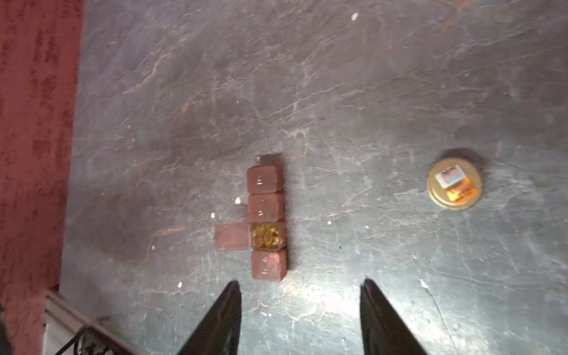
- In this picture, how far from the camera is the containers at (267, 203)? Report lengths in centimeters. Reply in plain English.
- It's 27.6 cm away.
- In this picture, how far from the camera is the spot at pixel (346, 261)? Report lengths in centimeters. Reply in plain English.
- It's 25.3 cm away.
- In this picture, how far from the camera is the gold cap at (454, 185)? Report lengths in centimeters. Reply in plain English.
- It's 19.0 cm away.
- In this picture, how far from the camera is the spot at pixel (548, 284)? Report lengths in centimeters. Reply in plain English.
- It's 17.3 cm away.
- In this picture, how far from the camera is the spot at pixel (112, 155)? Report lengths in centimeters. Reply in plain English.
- It's 50.0 cm away.
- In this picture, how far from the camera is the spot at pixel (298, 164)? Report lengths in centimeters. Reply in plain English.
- It's 28.0 cm away.
